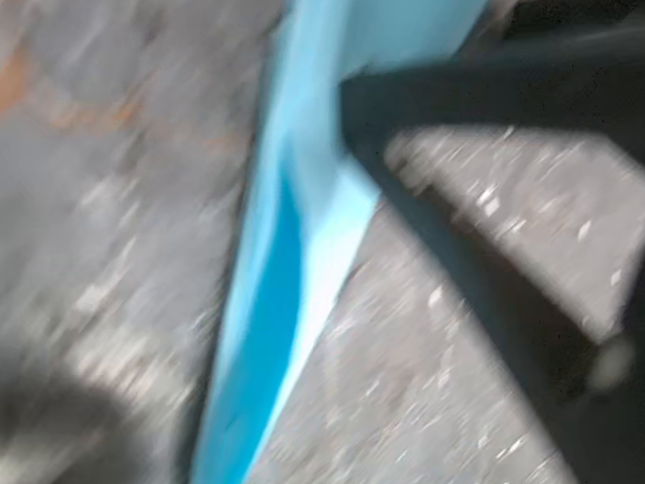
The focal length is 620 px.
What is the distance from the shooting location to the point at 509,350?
9.3 centimetres

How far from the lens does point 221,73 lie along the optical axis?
0.10 meters

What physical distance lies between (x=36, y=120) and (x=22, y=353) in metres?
0.03

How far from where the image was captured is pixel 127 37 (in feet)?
0.28

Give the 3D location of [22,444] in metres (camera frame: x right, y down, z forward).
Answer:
(-0.042, 0.026, 0.084)

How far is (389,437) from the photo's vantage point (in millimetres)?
158

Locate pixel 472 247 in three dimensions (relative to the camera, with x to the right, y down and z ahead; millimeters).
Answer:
(24, 1, 101)

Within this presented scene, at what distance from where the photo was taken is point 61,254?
8.3cm

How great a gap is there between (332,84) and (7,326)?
0.07 metres

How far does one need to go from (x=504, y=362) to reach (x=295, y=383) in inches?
1.83

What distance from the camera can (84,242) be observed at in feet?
0.28

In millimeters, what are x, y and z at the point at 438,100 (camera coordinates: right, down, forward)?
(17, -20, 93)

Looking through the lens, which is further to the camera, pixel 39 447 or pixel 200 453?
pixel 200 453

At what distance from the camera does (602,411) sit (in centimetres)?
8.0

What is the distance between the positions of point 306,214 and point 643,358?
0.201 ft

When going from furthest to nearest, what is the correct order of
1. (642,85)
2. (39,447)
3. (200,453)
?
(200,453)
(39,447)
(642,85)

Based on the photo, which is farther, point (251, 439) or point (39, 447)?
point (251, 439)

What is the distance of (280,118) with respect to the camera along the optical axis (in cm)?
10.6

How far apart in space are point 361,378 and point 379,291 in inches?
0.76

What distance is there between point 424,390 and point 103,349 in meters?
0.10

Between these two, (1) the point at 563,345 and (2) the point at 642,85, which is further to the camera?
(1) the point at 563,345

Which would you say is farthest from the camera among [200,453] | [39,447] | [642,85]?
[200,453]

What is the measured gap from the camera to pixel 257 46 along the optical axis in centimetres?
10.1
